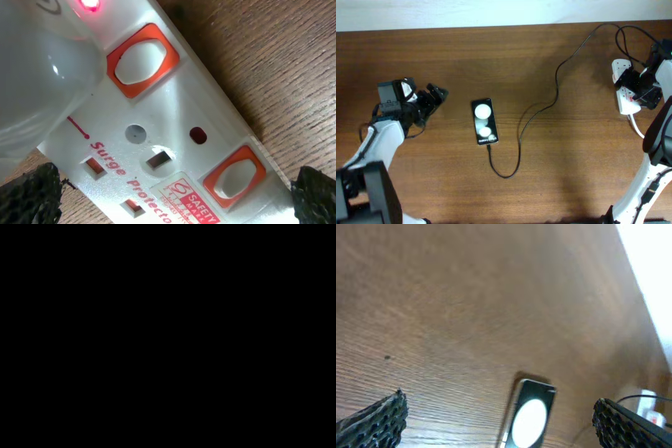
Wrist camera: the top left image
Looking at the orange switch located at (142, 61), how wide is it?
2.1 centimetres

